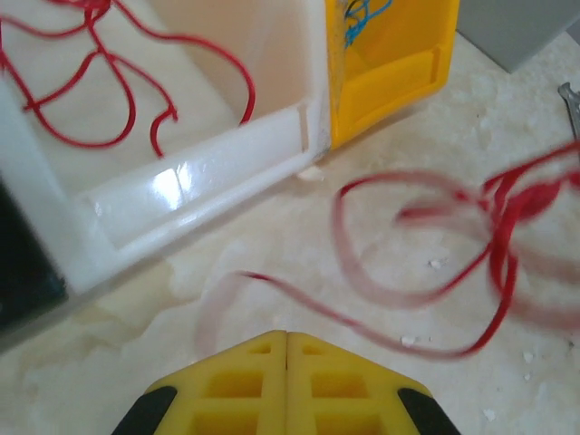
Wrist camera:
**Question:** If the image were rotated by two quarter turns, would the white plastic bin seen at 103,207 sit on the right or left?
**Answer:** right

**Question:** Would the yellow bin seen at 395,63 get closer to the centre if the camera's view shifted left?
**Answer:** no

